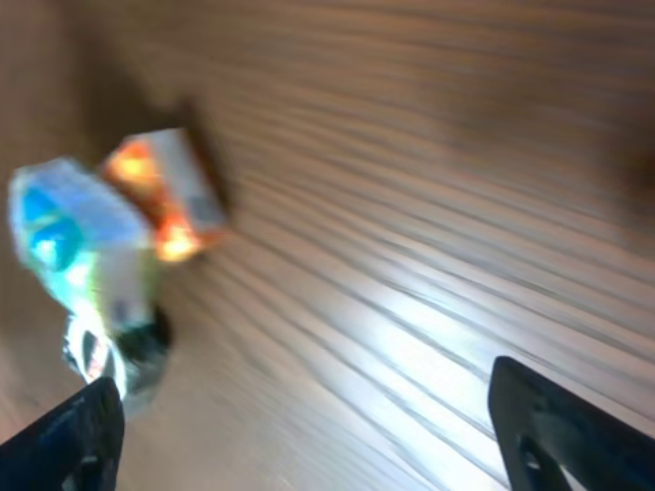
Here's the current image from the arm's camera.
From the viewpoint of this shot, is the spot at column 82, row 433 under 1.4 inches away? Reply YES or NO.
NO.
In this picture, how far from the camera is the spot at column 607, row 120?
4.7 inches.
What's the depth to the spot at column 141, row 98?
8.4 inches.
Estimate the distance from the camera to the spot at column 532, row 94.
5.0 inches.
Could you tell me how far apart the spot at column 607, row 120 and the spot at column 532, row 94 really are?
0.8 inches.
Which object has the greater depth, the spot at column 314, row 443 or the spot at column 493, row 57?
The spot at column 314, row 443.
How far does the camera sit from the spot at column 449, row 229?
5.9 inches.
